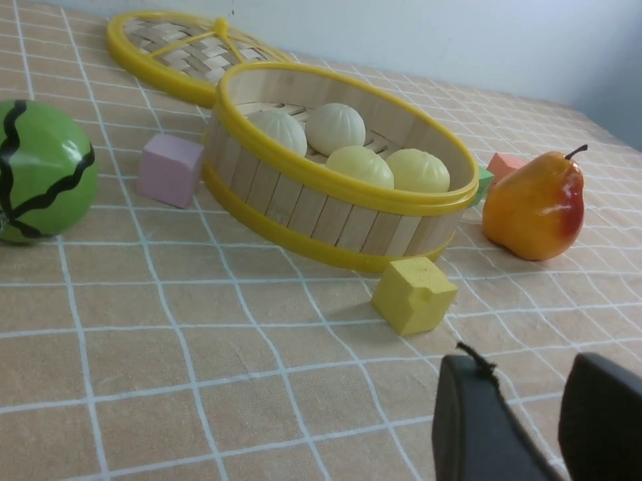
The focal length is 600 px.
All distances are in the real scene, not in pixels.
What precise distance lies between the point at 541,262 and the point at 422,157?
0.160 metres

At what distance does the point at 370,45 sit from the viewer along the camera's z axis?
86.8 centimetres

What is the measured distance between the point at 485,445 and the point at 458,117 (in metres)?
0.792

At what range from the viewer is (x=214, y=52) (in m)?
0.606

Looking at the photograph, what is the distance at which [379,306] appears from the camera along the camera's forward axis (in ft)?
1.296

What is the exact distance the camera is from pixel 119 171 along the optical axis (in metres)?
0.424

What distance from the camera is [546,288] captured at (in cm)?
51.4

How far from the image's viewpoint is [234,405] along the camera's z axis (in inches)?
11.49

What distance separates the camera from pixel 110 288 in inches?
12.78

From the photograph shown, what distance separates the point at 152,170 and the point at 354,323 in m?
0.168

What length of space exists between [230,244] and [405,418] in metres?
0.159

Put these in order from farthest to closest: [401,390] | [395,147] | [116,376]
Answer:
1. [395,147]
2. [401,390]
3. [116,376]

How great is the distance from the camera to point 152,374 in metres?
0.288

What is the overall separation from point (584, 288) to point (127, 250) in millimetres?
390

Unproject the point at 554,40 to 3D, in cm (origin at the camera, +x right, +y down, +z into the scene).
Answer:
(38.5, -33.1, 102.8)

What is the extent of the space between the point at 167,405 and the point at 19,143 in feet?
0.481

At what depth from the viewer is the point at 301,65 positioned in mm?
557

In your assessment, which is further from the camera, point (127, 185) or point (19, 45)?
point (19, 45)

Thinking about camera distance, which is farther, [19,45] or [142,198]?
[19,45]

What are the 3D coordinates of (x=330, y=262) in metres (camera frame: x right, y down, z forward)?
(0.007, 0.016, 0.422)

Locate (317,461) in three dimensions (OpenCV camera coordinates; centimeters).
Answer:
(-0.2, 10.4, 28.3)

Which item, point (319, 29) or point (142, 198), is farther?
point (319, 29)

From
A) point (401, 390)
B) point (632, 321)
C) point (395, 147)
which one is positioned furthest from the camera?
point (395, 147)
